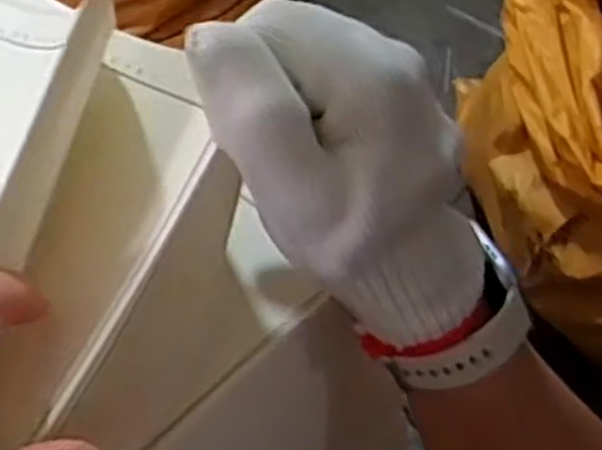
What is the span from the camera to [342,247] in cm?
27.3

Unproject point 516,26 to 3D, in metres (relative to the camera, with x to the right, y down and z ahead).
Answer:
(0.310, -0.286, 1.234)

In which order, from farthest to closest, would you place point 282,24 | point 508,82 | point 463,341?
1. point 508,82
2. point 463,341
3. point 282,24

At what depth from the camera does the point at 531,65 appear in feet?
3.955

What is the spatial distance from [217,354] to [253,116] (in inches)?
3.64

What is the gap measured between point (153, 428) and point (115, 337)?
0.040 metres

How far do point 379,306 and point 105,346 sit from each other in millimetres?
84

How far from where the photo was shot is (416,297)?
0.293 metres

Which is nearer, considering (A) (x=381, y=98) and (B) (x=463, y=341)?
(A) (x=381, y=98)

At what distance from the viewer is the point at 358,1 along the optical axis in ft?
6.674

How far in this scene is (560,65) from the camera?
1.181 m

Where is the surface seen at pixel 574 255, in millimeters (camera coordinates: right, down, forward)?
(393, 46, 1243)

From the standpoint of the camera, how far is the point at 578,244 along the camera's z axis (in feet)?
4.093

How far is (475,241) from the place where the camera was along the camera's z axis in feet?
1.048

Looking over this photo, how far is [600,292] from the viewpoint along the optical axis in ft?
4.116

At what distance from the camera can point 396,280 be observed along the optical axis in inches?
11.34

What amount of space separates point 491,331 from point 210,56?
138 mm

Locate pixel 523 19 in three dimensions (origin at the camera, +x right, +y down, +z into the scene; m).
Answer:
(0.315, -0.293, 1.218)

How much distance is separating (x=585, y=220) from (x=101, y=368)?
3.443ft

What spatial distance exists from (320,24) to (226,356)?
0.384ft

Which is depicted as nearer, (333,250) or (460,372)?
(333,250)

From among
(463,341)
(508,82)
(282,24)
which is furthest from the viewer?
(508,82)

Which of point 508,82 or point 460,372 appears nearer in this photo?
point 460,372
